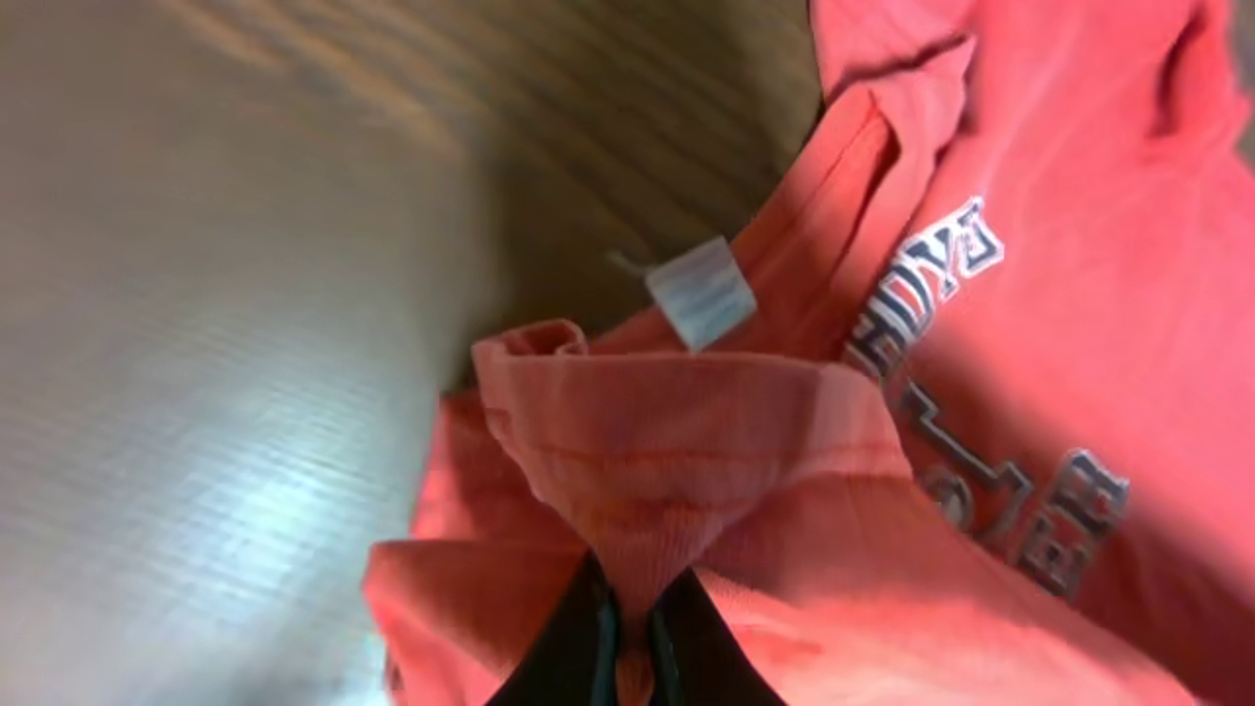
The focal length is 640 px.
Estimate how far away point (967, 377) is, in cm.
28.5
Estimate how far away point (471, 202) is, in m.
0.21
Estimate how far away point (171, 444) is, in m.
0.20
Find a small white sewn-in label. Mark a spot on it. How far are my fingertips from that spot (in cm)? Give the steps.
Where the fingertips would meet: at (625, 579), depth: about 9.5 cm
Small white sewn-in label: at (699, 287), depth: about 24.1 cm
Forward = object depth - fingertip depth = 24.1 - 9.5 = 14.6 cm
Right of the fingertips: about 2.6 cm
Down from the fingertips: about -5.9 cm
Straight-line distance = sqrt(forward^2 + right^2 + down^2) = sqrt(14.6^2 + 2.6^2 + (-5.9)^2) = 16.0 cm
